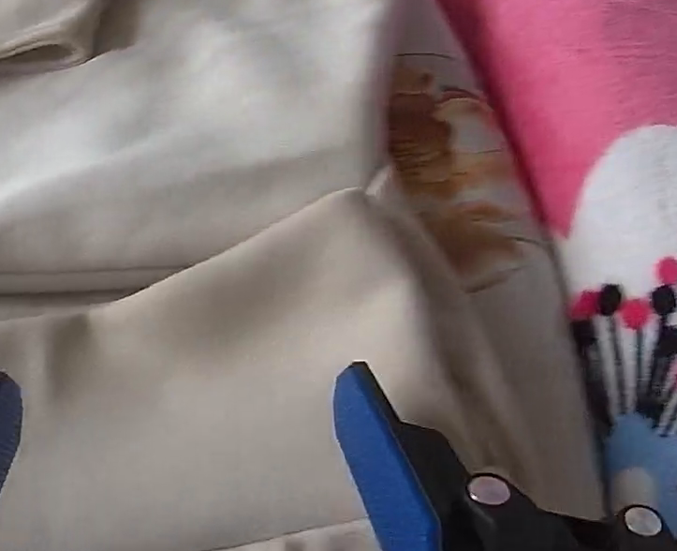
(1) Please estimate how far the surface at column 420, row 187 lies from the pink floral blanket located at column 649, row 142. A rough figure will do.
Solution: Best guess: 10 cm.
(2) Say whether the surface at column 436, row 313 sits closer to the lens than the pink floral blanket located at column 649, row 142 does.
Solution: Yes.
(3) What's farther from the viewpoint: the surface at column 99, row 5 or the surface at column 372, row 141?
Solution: the surface at column 99, row 5
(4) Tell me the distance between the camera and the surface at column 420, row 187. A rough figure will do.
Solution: Maybe 20 cm.
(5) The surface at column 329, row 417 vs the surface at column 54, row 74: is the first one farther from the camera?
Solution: No.
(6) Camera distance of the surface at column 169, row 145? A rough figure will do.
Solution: Somewhere near 19 cm.
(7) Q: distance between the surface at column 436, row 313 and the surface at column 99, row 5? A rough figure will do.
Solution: Around 21 cm, point to point.
